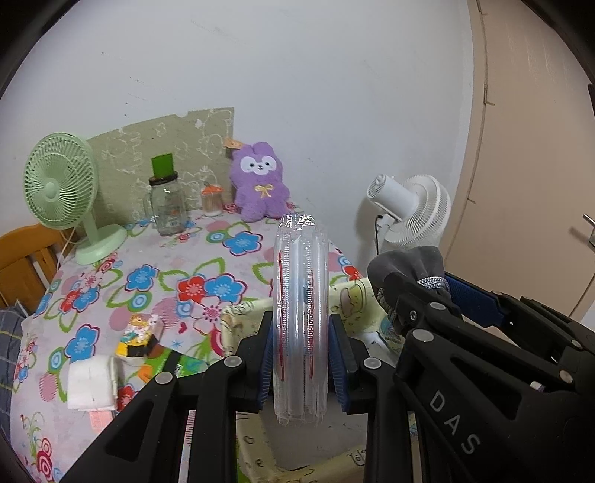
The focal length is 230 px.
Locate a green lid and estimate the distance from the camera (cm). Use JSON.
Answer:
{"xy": [163, 167], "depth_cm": 40.3}

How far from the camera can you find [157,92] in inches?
14.92

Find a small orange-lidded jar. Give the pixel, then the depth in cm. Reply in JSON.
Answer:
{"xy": [211, 200], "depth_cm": 53.5}

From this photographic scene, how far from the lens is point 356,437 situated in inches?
6.70

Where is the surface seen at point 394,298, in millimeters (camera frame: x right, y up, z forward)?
(52, -21, 117)

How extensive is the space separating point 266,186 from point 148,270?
32.5 cm

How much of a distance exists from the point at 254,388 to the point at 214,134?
623mm

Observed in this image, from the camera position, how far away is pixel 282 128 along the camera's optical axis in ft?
1.88

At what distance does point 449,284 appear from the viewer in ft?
0.39

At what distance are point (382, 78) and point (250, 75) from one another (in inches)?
17.30

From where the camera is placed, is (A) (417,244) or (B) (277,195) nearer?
(B) (277,195)

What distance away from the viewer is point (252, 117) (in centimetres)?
52.5

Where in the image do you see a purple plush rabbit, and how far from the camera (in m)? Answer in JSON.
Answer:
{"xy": [261, 182], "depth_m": 0.519}

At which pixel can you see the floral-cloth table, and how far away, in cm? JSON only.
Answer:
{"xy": [155, 282], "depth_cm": 34.8}

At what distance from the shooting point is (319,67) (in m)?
0.49

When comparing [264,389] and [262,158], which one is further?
[262,158]

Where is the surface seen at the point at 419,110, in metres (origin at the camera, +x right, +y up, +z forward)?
(0.468, 0.585, 0.664)

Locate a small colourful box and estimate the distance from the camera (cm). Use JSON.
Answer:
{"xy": [140, 334], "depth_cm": 23.5}

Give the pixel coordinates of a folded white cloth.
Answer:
(90, 382)

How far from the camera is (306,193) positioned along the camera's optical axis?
721 mm

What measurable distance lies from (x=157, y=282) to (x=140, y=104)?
468 mm

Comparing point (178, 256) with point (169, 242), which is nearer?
point (178, 256)

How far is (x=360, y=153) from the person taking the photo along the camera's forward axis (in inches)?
27.69
